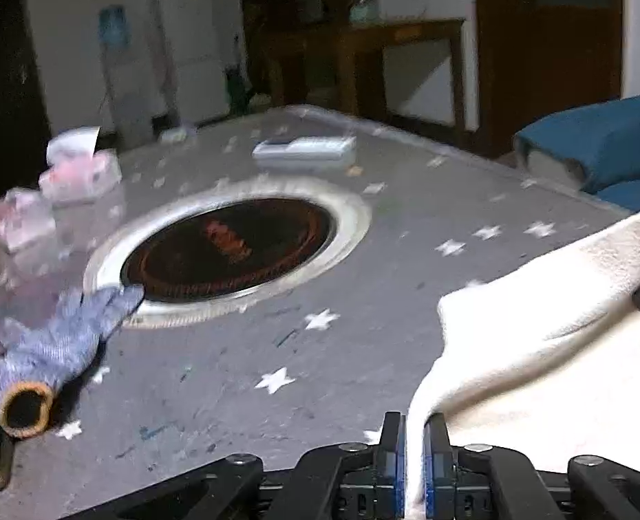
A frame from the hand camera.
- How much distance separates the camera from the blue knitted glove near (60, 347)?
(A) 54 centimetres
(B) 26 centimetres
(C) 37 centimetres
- C
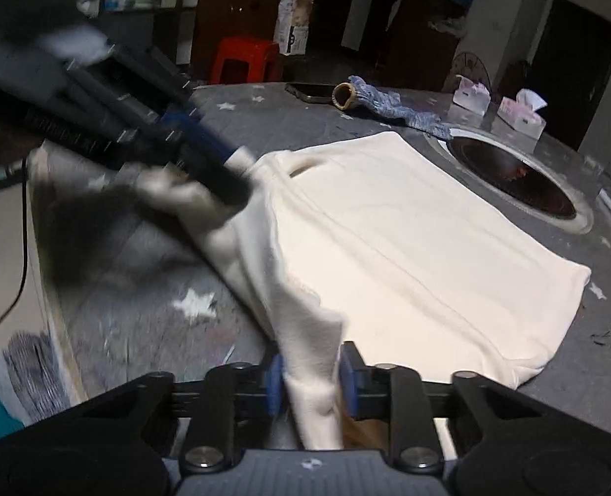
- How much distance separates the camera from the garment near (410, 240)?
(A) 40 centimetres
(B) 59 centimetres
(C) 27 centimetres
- C
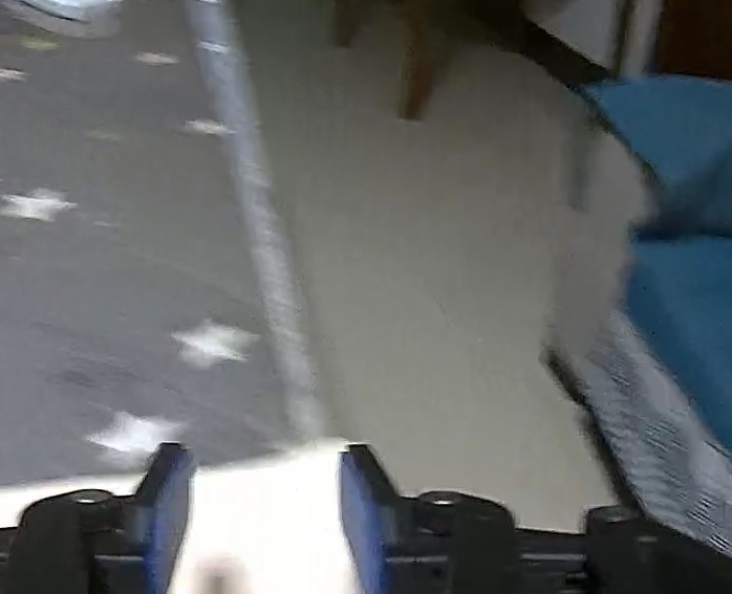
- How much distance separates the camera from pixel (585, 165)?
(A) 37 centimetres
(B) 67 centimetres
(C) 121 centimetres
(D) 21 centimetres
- C
